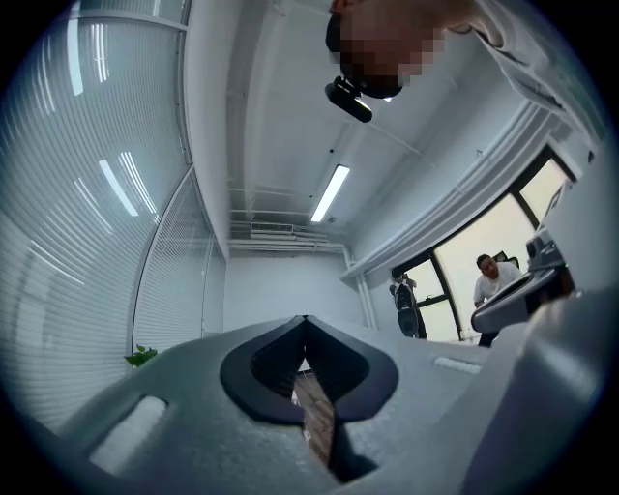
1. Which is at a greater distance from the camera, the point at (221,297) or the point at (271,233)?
point at (271,233)
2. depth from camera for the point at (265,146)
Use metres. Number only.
1.97
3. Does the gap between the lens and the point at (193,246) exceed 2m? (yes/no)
no
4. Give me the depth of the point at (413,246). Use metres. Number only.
2.45
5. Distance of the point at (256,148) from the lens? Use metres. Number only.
1.97
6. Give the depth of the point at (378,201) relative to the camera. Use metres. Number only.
3.07
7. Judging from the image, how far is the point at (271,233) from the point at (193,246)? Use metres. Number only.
1.87
